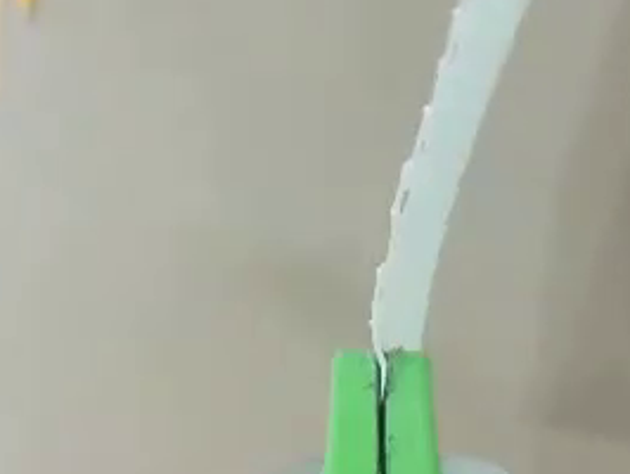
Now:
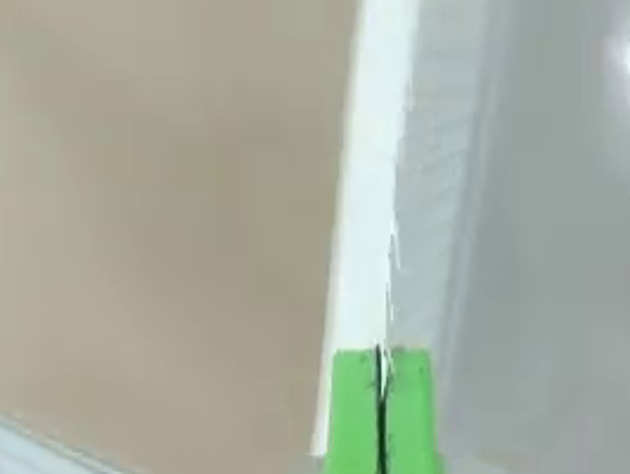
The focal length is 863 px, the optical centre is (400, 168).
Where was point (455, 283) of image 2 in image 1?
out of view
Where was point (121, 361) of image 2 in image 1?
out of view
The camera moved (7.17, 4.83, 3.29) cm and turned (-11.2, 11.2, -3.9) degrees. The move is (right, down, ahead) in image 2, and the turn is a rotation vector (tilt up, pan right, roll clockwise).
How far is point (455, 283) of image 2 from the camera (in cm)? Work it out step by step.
In image 1: out of view, so can't triangulate
Depth by eye ≈ 31.4 cm
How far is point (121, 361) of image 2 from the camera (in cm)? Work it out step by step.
In image 1: out of view, so can't triangulate
Depth by eye ≈ 38.3 cm
